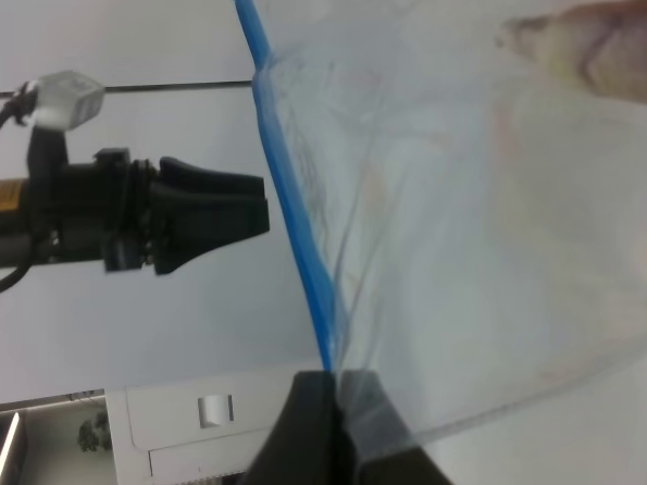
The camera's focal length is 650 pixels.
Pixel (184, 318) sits 84.2 centimetres from the camera.
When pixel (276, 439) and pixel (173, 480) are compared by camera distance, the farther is pixel (173, 480).
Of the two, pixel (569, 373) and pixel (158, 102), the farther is pixel (158, 102).
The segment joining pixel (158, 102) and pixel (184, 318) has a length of 27.6 centimetres.
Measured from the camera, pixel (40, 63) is 67.9 centimetres away.
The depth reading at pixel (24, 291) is 77.7 centimetres.
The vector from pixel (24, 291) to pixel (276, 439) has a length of 77.0 centimetres.
